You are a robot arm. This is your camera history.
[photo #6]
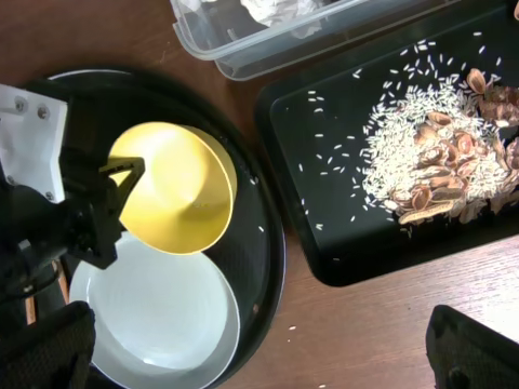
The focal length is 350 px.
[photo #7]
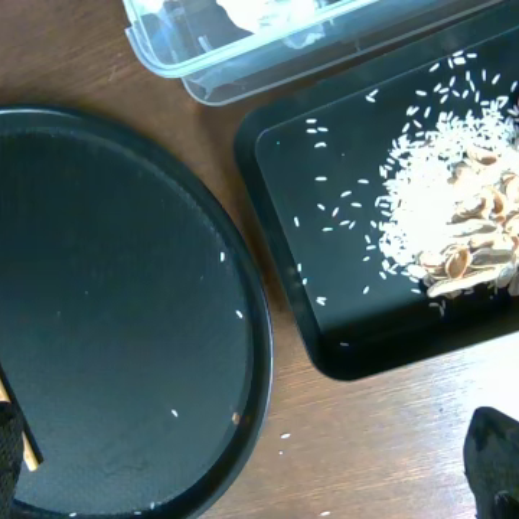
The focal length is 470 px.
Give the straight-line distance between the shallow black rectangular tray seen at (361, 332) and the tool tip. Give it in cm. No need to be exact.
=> 26
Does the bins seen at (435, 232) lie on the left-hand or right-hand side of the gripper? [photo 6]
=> right
